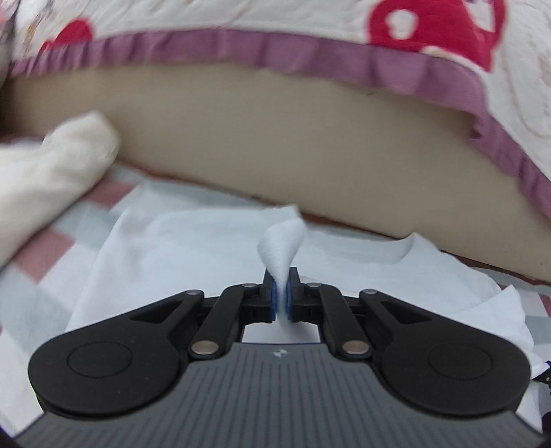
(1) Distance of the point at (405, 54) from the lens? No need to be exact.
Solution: 17 cm
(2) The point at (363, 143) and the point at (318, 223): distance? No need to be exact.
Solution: 11 cm
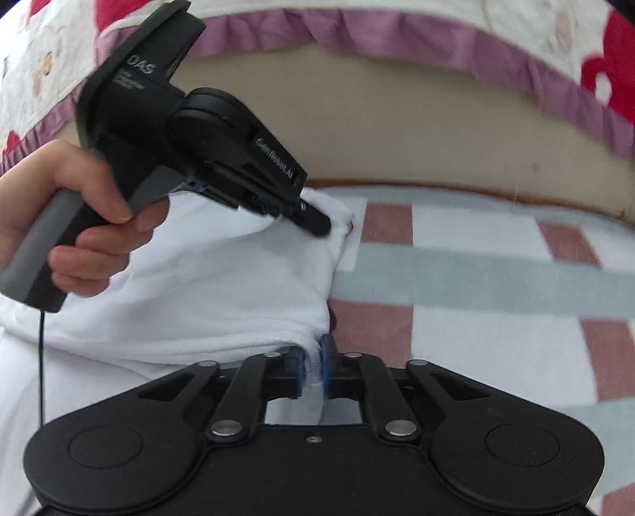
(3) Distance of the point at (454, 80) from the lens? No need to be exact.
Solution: 22 cm
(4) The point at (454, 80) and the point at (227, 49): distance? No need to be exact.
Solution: 23 cm
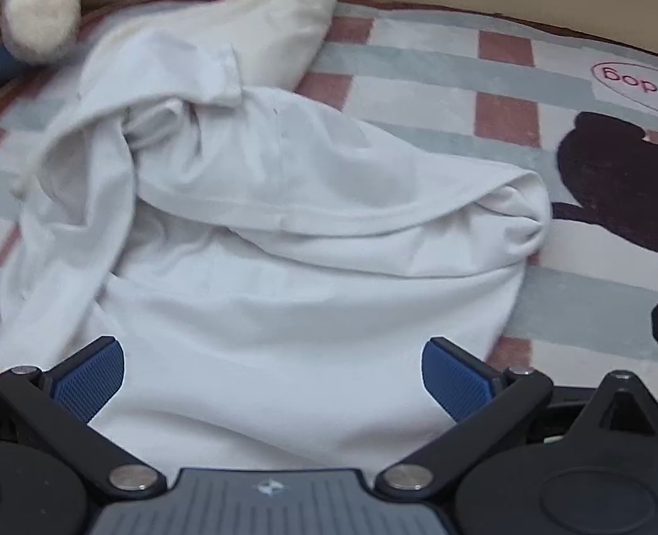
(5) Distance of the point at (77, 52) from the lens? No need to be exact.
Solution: 58 cm
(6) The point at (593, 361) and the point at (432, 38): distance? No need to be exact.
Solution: 41 cm
